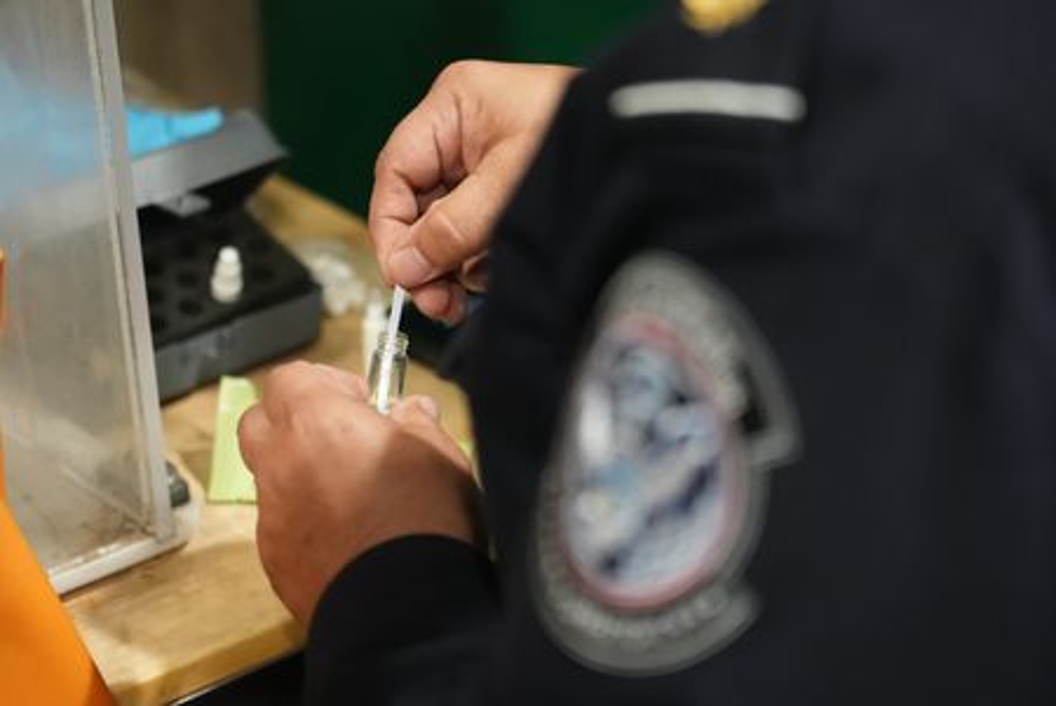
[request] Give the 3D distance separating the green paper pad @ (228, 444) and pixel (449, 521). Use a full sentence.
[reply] The direct distance between the green paper pad @ (228, 444) and pixel (449, 521) works out to 31.9 cm.
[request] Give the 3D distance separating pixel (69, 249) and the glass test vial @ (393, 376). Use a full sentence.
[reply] The direct distance between pixel (69, 249) and the glass test vial @ (393, 376) works out to 14.3 cm.
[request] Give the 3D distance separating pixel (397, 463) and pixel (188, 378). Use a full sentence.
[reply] The direct distance between pixel (397, 463) and pixel (188, 378) works out to 35.0 cm.
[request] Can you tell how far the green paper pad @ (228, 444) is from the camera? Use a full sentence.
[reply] In camera coordinates, the green paper pad @ (228, 444) has a depth of 101.5 cm.
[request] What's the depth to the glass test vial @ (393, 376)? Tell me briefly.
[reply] The depth of the glass test vial @ (393, 376) is 88.0 cm.
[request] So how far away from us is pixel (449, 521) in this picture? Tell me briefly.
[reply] The scene depth at pixel (449, 521) is 71.8 cm.
